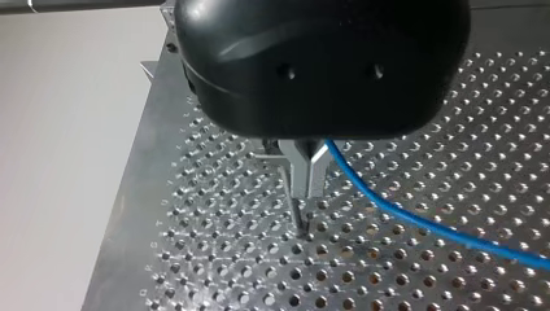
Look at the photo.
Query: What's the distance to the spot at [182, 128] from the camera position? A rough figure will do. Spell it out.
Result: three hundred ninety-nine millimetres
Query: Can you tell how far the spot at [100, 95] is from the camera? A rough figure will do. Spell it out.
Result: four hundred eighty-four millimetres
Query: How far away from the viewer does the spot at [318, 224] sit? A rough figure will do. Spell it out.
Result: three hundred thirty-one millimetres
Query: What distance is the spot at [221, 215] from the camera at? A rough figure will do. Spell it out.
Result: three hundred forty-eight millimetres
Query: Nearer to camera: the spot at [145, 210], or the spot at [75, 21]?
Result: the spot at [145, 210]
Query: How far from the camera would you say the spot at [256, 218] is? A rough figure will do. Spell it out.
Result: three hundred forty millimetres
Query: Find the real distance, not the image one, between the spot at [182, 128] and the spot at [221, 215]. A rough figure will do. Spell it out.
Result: one hundred seven millimetres
